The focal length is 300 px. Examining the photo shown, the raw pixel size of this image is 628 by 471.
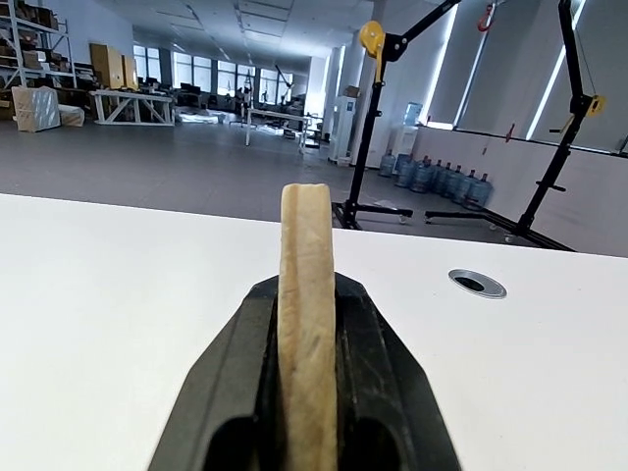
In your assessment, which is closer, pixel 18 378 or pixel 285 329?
pixel 285 329

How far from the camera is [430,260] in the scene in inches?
14.59

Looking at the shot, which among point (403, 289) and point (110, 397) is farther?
point (403, 289)

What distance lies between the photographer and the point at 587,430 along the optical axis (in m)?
0.177

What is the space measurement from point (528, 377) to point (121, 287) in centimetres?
30.8

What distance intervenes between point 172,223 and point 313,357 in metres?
0.344

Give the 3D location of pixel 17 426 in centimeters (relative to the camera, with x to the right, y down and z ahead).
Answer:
(-13.5, 7.7, 13.1)

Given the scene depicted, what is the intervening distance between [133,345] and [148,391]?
1.47 inches

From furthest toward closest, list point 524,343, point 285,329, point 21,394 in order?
1. point 524,343
2. point 21,394
3. point 285,329

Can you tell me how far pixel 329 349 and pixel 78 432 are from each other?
14.6 centimetres

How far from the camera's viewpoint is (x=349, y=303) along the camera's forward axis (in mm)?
71

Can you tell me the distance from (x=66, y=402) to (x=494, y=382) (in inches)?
9.86

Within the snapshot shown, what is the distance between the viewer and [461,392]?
19.1 cm

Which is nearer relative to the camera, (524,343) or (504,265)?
(524,343)

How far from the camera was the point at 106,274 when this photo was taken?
0.801 ft

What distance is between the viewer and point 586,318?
29.9 centimetres

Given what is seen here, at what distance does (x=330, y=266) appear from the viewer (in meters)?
0.070

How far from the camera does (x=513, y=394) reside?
195 millimetres

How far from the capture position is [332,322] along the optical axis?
6.4 centimetres

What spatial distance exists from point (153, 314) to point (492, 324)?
27.7cm

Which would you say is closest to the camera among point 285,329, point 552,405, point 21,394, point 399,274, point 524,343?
point 285,329

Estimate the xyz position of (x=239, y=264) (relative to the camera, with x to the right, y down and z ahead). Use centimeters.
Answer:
(-7.2, 0.7, 29.0)

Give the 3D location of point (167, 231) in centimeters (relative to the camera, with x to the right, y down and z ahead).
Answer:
(-16.3, -2.9, 33.3)
